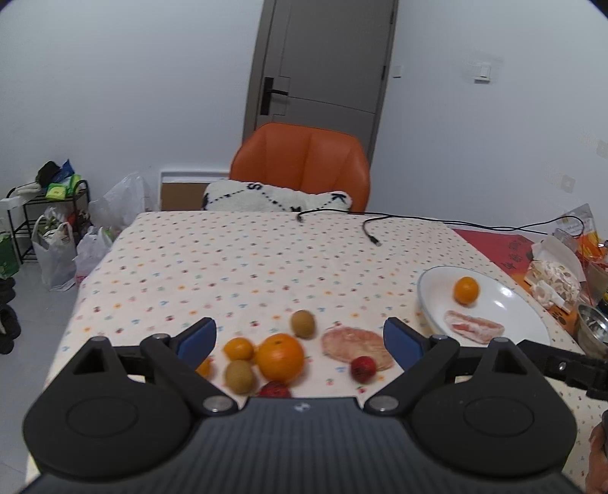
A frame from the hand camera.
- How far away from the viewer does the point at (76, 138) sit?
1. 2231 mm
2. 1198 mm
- 2
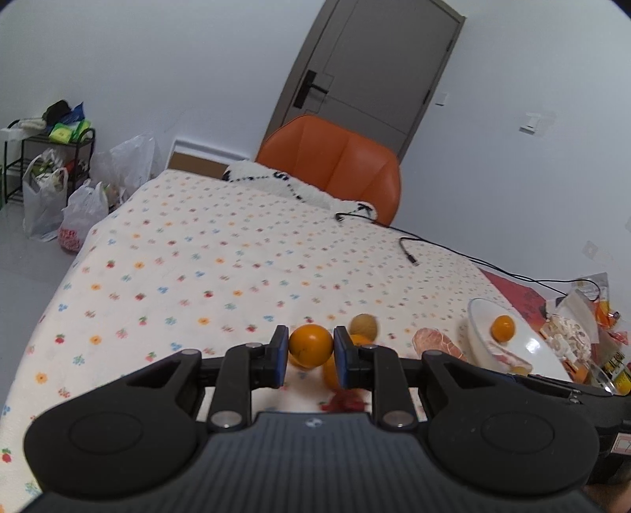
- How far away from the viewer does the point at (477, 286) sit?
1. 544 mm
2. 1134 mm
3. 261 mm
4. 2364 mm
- 1
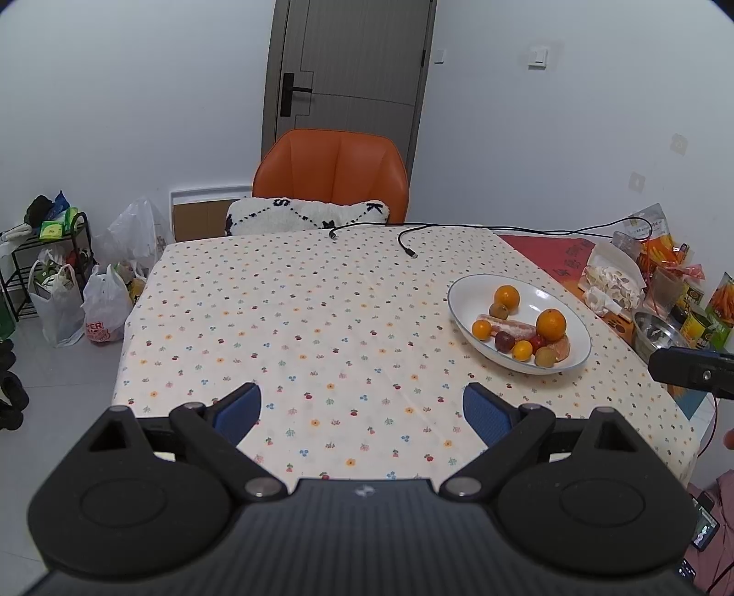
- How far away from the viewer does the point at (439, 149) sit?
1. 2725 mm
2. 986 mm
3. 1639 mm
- 3
